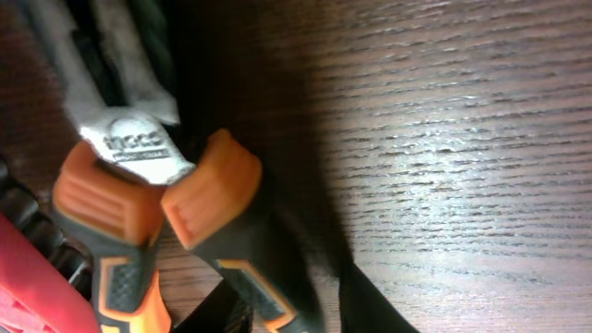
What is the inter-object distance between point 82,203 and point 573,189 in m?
0.108

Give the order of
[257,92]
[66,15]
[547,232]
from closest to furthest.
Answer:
[66,15] → [257,92] → [547,232]

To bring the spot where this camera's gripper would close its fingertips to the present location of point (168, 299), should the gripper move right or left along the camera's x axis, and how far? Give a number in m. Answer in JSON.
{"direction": "left", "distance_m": 0.046}

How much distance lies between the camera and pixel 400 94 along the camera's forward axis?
6.1 cm

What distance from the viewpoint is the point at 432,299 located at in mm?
103

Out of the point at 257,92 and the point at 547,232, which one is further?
the point at 547,232

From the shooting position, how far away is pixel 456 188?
0.074 metres

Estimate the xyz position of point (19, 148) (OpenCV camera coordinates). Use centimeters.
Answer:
(-6.6, -0.4, 7.2)

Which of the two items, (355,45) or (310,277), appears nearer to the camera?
(355,45)

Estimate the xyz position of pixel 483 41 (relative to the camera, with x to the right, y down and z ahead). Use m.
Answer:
(0.035, -0.023, 0.054)

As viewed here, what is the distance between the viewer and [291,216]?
8.2cm

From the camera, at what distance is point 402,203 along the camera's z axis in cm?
7.8

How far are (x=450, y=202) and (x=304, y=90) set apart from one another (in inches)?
1.90

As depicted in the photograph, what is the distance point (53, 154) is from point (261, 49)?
5.9cm

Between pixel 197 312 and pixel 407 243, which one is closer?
pixel 197 312

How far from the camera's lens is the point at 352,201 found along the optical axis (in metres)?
0.078

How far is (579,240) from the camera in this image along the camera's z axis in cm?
8.4

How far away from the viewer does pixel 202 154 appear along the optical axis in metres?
0.053

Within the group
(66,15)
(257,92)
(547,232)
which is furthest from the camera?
(547,232)

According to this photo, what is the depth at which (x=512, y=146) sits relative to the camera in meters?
0.067

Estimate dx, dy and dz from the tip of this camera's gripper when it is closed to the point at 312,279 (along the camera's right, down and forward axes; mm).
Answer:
(6, 3, 4)

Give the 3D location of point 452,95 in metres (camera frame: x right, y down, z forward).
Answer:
(0.032, -0.014, 0.060)

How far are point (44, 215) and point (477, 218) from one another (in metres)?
0.121

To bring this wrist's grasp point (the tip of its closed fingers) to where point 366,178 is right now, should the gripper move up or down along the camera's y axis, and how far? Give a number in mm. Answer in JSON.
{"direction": "up", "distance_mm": 31}

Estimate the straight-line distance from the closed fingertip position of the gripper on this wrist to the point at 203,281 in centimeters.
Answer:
3.2

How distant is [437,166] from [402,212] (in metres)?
0.016
